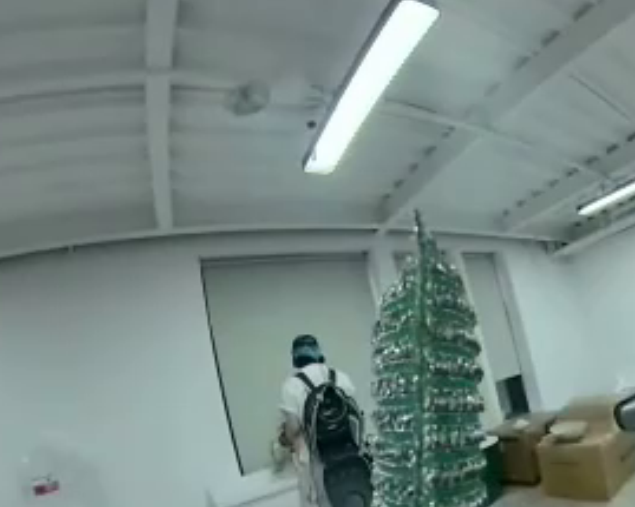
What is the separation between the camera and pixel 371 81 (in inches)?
64.96

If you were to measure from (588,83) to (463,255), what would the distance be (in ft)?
7.206

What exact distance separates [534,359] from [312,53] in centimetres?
370.9

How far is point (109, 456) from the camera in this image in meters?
2.134

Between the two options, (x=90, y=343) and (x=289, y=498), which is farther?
(x=90, y=343)

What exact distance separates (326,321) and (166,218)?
1.516 m

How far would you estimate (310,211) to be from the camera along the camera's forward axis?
3276 mm

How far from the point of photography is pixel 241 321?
2850 mm

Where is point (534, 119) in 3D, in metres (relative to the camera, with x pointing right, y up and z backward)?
(1.508, 1.082, -2.351)

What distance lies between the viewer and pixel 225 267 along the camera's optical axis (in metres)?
2.974

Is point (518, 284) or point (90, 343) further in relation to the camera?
point (518, 284)

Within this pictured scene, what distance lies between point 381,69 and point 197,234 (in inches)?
75.74

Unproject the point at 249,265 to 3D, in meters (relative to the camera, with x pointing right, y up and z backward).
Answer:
(-0.560, -0.088, -3.047)

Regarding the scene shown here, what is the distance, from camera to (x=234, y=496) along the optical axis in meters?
1.854

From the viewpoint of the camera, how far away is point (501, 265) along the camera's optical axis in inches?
151.96

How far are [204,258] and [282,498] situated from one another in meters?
1.857

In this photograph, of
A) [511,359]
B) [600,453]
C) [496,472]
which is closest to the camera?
[600,453]

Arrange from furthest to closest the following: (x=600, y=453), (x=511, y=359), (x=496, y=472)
(x=511, y=359), (x=496, y=472), (x=600, y=453)

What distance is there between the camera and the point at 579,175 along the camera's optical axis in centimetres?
293.5

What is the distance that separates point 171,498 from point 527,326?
3.924 metres

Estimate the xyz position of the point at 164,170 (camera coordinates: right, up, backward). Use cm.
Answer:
(-99.3, 55.2, -241.7)

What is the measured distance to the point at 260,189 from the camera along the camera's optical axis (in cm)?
304.3

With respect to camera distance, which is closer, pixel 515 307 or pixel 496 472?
pixel 496 472
